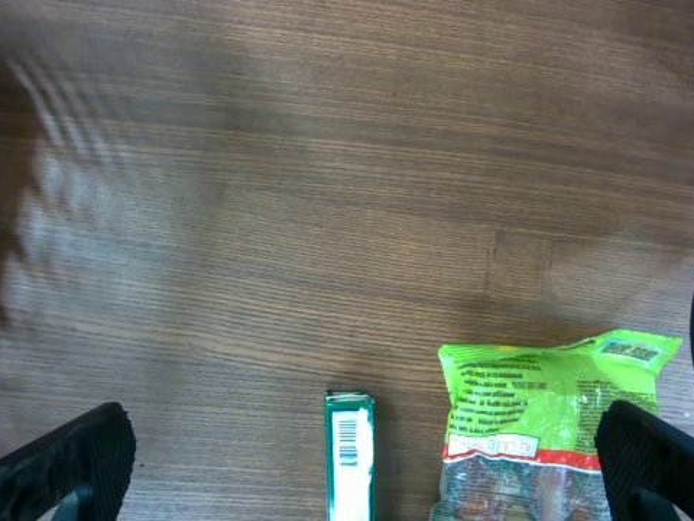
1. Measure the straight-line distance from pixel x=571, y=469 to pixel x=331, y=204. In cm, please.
19.6
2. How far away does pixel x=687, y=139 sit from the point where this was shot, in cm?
29.8
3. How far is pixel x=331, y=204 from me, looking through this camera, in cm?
28.0
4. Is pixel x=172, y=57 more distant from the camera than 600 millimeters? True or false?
false
